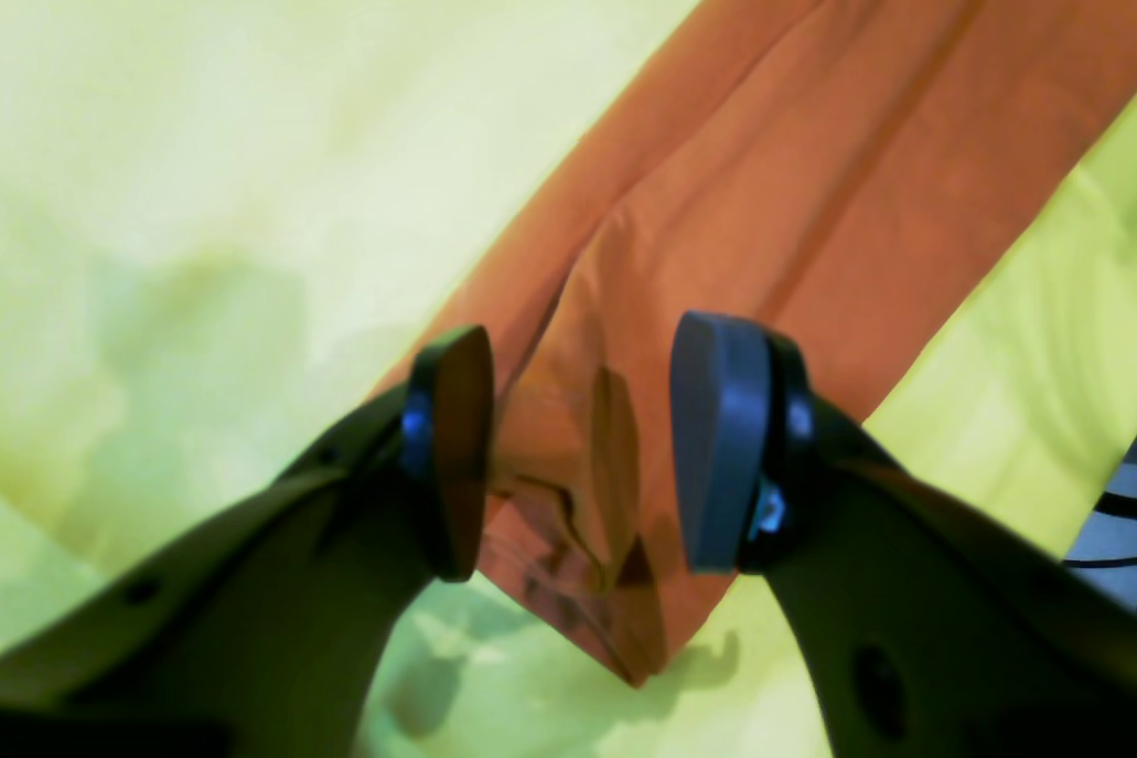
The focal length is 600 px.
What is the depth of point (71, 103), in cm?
14.4
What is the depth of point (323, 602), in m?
0.077
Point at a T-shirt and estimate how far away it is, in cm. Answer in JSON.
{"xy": [817, 164], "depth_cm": 19.6}
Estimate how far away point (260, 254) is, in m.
0.155
